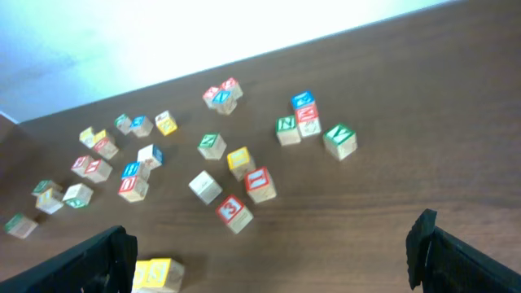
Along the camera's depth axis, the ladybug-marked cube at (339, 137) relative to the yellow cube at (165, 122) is closer.
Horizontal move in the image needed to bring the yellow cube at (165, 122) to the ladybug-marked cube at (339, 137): right.
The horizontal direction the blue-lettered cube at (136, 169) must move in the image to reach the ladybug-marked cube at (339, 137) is right.
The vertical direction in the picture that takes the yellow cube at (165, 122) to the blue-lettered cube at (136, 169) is down.
